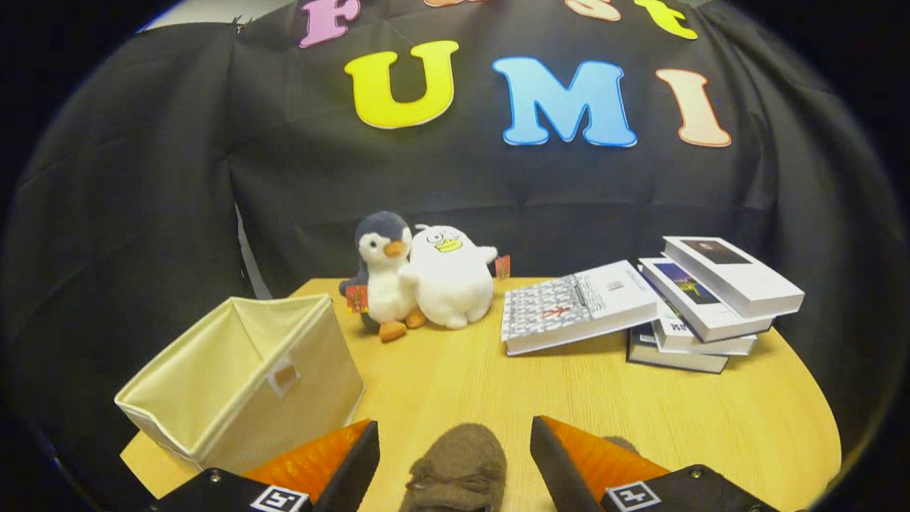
To set a cup down as far from the beige fabric storage box at [252, 386] as possible, which side of the image should it go on, right or left?
right
If an object at the centre and the beige fabric storage box at [252, 386] were listed from right to left, would the beige fabric storage box at [252, 386] be listed after or before the centre object?
after
